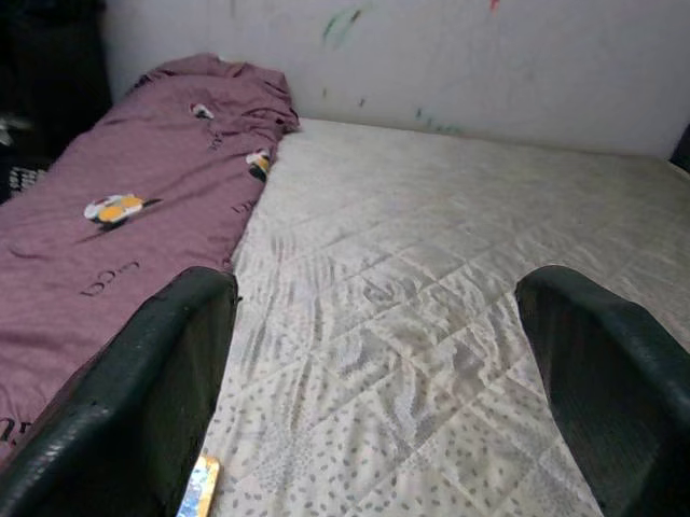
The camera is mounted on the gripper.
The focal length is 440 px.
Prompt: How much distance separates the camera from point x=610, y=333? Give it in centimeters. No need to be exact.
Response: 7 cm.

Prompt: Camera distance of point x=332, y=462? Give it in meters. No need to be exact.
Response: 0.46 m.

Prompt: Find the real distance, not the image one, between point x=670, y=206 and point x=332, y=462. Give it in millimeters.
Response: 1126 mm.

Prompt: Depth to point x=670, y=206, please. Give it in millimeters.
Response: 1125 mm.

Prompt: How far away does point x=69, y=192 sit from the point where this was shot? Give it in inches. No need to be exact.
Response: 32 in.

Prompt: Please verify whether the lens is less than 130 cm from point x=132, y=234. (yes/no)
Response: Yes.

